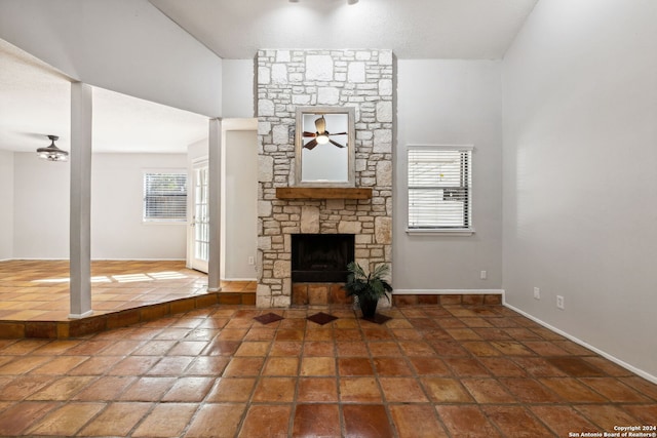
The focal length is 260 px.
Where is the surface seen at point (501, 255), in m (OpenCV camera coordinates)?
(2.36, 0.50, 3.53)

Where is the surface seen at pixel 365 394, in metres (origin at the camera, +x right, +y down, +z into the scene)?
(0.25, 1.19, 1.75)

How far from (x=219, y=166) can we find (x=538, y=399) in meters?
3.91

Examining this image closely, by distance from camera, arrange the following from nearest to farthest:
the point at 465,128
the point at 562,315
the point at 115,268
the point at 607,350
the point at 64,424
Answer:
1. the point at 64,424
2. the point at 607,350
3. the point at 562,315
4. the point at 465,128
5. the point at 115,268

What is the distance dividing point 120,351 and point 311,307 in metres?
1.96

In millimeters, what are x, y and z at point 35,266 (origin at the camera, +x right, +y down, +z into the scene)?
(-5676, 915, 5008)

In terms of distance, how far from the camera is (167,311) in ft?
10.2

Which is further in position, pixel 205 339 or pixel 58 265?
pixel 58 265

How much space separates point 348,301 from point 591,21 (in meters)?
3.77

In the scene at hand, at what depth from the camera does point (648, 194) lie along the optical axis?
1.93 meters

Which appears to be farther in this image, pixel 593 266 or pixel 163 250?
pixel 163 250

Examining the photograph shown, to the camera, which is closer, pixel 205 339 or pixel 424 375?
pixel 424 375

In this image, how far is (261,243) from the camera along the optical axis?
343 cm

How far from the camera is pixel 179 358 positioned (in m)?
2.19

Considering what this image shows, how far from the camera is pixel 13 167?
5539 mm

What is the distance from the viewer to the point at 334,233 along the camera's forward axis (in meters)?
3.44

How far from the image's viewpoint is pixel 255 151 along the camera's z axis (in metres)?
4.11

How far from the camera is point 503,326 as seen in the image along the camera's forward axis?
2.84m

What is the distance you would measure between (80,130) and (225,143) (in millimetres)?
1761

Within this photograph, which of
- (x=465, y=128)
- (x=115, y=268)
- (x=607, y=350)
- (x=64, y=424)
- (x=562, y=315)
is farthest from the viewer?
(x=115, y=268)

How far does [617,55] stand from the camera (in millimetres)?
2135

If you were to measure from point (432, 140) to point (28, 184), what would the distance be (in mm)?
8131

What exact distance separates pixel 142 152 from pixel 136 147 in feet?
1.68
